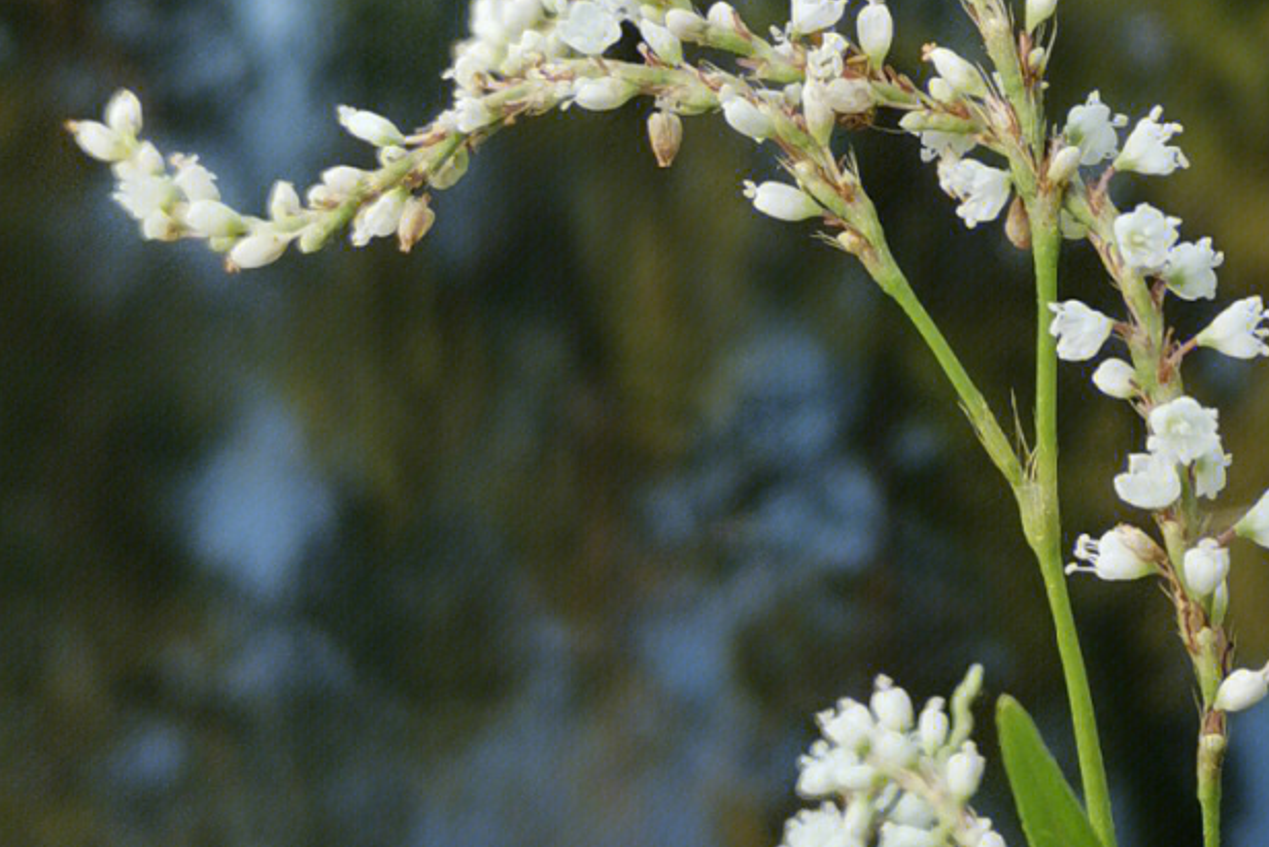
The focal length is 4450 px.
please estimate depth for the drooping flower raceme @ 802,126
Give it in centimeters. 28.7 cm
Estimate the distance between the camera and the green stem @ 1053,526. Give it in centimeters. 28.8 cm
